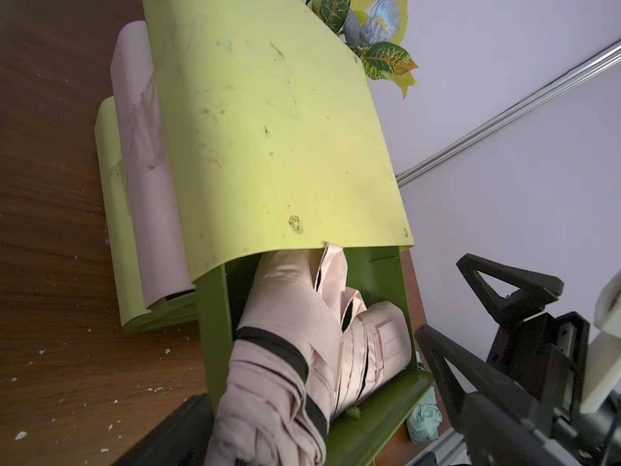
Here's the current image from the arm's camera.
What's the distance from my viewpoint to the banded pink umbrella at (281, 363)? Roughly 10.5 centimetres.
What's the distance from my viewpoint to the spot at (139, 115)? Roughly 19.0 centimetres.
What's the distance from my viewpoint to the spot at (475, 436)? Roughly 7.1 centimetres.
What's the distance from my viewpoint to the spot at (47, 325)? Roughly 22.4 centimetres.
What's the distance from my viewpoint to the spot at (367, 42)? Roughly 32.6 centimetres.
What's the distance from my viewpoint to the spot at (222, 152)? Roughly 12.6 centimetres.
